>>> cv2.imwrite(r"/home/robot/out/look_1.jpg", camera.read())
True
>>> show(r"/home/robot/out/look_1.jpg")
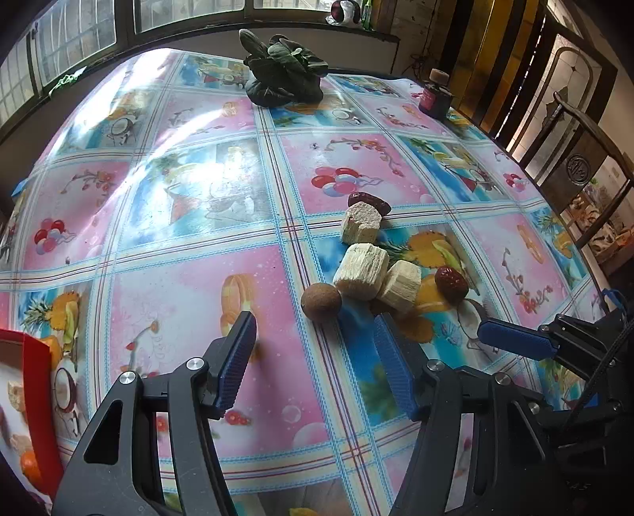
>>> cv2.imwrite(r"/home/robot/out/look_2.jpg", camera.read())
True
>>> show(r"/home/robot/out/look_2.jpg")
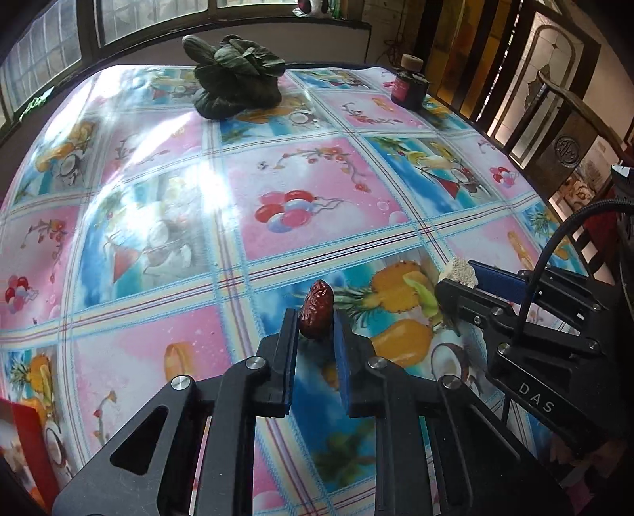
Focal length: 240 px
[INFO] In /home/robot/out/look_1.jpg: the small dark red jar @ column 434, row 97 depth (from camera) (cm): 32.3
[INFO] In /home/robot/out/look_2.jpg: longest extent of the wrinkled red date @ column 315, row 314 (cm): 3.2
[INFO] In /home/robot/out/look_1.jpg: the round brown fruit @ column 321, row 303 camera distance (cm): 12.4
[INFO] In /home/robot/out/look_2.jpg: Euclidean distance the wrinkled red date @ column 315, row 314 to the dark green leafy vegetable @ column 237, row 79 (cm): 29.5
